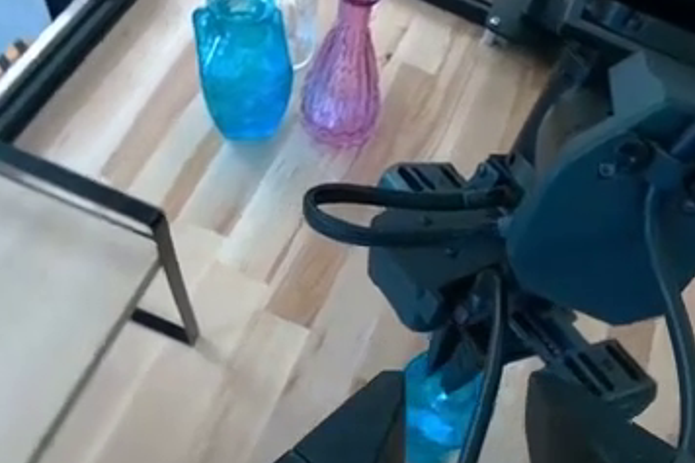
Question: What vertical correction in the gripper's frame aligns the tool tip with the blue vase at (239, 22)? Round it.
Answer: The up/down offset of the blue vase at (239, 22) from the tool axis, in the end effector's frame, is 8 centimeters up.

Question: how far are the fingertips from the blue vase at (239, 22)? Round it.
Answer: The separation between the fingertips and the blue vase at (239, 22) measures 42 centimeters.

